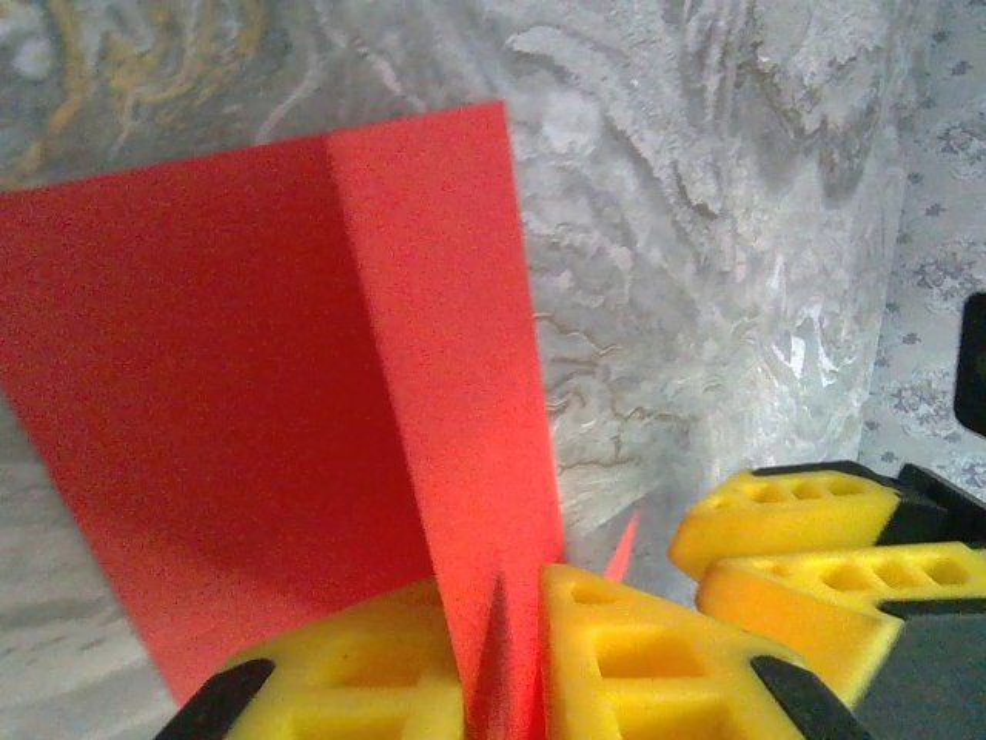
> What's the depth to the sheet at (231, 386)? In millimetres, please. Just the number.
92
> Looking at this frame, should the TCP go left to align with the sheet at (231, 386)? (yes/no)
yes
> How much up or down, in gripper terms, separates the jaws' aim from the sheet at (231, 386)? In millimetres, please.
up: 30
